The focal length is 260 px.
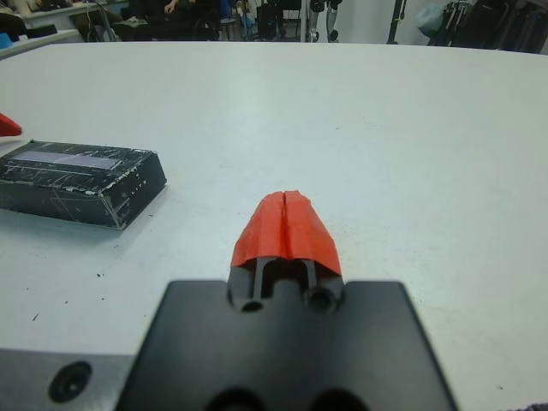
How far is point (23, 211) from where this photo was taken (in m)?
0.167

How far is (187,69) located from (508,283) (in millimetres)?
476

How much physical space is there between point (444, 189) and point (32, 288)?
0.249 metres

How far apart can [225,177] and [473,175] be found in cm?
18.2

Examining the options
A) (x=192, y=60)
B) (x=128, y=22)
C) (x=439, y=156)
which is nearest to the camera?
(x=439, y=156)

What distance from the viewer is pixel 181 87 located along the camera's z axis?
0.346 m

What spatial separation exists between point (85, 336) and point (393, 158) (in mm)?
222

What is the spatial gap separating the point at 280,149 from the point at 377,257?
0.130 metres

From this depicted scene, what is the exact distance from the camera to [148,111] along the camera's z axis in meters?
0.291

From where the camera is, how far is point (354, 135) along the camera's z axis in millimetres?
234

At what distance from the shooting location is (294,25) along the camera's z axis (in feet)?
9.284

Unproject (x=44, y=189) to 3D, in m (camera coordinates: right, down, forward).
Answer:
(-0.140, -0.019, 0.148)

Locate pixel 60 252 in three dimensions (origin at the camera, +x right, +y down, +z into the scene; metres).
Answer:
(-0.128, 0.017, 0.146)

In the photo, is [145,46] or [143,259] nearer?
[143,259]

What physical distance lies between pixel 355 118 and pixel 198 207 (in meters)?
0.187

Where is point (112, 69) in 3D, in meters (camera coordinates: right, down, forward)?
(-0.285, -0.255, 0.423)

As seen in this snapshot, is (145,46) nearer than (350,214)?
No

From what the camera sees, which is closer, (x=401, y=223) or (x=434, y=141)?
(x=401, y=223)

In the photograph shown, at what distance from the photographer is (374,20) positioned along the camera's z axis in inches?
85.98

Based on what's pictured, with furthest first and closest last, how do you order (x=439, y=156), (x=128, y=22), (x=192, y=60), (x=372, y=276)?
1. (x=128, y=22)
2. (x=192, y=60)
3. (x=439, y=156)
4. (x=372, y=276)

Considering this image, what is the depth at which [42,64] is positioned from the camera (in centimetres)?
49.4

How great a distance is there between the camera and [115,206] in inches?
5.87

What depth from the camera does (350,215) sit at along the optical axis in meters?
0.158
